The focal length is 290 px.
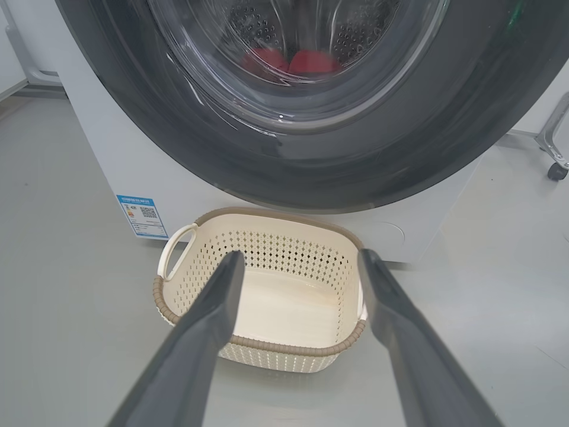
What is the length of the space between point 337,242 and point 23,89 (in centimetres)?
127.0

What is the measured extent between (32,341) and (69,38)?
0.46 meters

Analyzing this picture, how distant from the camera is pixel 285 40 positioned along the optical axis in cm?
41.8

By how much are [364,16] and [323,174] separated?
209 millimetres

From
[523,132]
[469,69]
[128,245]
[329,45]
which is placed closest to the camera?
[469,69]

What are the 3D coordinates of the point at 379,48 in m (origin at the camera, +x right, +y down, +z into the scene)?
(0.118, -0.204, 0.360)

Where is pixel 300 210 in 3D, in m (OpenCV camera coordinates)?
(0.022, -0.004, 0.379)

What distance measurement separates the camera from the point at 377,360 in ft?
1.53

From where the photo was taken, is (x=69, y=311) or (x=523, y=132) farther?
(x=523, y=132)

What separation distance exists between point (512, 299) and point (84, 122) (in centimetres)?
84.1

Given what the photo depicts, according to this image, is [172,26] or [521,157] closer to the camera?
[172,26]

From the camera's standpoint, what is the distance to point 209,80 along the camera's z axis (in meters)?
0.38

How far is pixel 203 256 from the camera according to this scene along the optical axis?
20.03 inches

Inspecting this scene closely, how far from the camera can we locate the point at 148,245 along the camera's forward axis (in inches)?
24.46

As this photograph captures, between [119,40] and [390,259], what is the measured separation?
0.56m

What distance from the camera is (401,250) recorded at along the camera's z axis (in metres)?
0.56

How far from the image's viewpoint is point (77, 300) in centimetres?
51.9

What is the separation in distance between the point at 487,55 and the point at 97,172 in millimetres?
857

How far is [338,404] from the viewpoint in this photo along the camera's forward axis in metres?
0.41

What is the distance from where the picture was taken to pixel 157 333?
48.4 cm

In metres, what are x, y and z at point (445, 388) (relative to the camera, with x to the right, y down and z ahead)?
(0.032, 0.035, 0.053)

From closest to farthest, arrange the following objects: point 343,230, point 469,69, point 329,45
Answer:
point 469,69 → point 329,45 → point 343,230

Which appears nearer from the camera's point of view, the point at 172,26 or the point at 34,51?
the point at 172,26
